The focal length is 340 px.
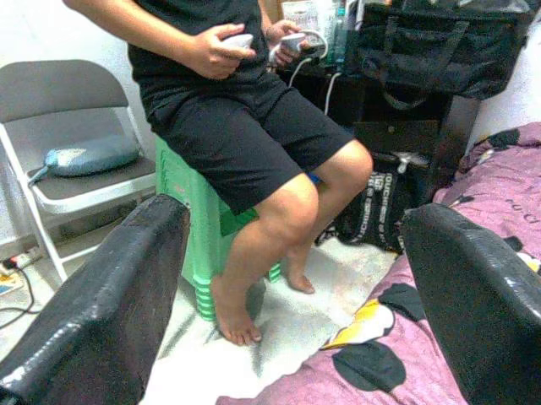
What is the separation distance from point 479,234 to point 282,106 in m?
0.814

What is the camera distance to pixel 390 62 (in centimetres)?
104.6

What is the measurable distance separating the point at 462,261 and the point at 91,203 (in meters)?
1.045

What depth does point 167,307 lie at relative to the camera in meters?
0.084

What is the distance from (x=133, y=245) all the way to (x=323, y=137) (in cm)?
80.2

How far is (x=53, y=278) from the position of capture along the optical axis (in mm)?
1187

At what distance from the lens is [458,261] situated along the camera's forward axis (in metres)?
0.074

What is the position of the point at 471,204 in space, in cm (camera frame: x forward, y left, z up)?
(86.9, -50.9, -1.8)

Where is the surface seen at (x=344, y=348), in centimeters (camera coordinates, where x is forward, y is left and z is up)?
(48.8, -10.5, -21.5)

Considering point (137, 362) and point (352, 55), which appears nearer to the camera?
point (137, 362)

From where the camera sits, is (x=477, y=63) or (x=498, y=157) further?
(x=498, y=157)

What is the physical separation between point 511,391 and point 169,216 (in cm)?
7.7

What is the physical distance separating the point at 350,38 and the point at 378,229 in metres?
0.730

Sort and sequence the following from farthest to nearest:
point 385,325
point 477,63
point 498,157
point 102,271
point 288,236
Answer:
1. point 498,157
2. point 477,63
3. point 288,236
4. point 385,325
5. point 102,271

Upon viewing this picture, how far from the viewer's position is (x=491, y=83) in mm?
956

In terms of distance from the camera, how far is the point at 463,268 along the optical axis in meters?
0.073

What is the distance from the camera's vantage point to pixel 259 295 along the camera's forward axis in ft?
3.729

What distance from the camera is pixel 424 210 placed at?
94 mm

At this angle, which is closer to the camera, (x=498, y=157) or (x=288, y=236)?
(x=288, y=236)

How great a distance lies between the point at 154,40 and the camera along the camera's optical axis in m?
0.681

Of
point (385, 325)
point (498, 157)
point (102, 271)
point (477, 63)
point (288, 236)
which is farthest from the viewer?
point (498, 157)

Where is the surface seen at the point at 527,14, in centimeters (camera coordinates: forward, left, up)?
(88.7, -65.7, 46.8)

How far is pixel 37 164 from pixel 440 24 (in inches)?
52.01
